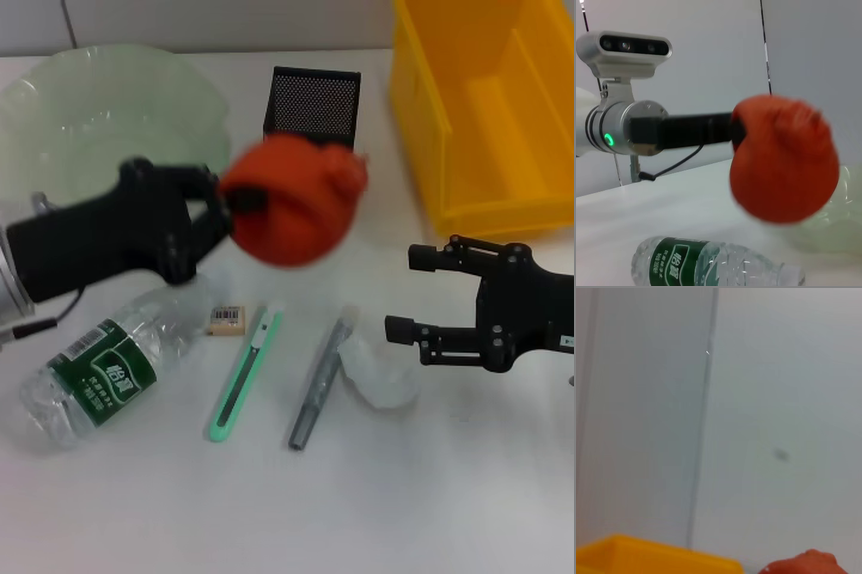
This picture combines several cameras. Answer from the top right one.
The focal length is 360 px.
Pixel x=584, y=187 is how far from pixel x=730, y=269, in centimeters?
about 57.6 cm
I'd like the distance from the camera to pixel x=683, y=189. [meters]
about 0.740 m
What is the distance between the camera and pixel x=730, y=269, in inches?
about 13.5 in
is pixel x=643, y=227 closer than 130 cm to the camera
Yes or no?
yes
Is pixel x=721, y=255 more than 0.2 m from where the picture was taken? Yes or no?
yes
